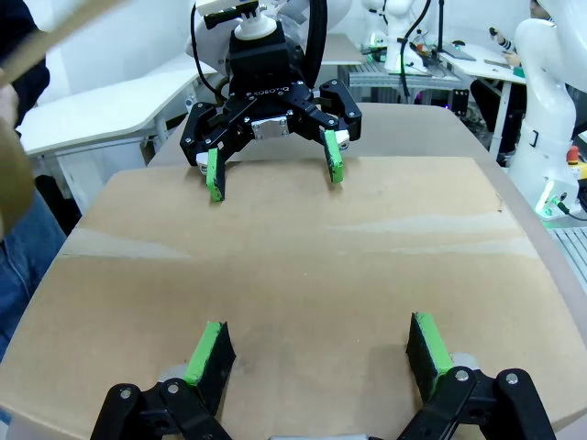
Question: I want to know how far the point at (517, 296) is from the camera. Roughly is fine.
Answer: 16 centimeters.

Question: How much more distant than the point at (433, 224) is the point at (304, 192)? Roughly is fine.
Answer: 3 centimeters.

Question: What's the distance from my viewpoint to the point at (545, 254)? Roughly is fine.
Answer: 31 centimeters.

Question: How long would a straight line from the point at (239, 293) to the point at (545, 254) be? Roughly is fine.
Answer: 36 centimeters.

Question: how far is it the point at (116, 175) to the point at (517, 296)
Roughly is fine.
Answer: 34 centimeters.

